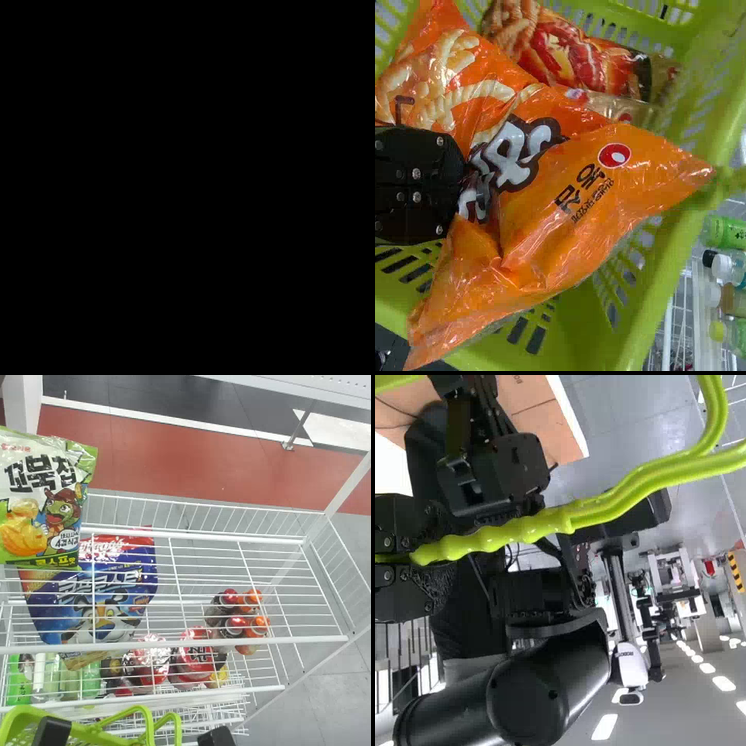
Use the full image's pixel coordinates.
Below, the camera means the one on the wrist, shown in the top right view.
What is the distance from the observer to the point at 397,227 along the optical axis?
129 mm

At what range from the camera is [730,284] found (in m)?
0.533

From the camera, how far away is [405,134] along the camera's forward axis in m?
0.135

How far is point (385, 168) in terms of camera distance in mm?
124

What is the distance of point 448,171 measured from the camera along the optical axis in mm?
159

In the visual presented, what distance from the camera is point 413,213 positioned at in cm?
13.7
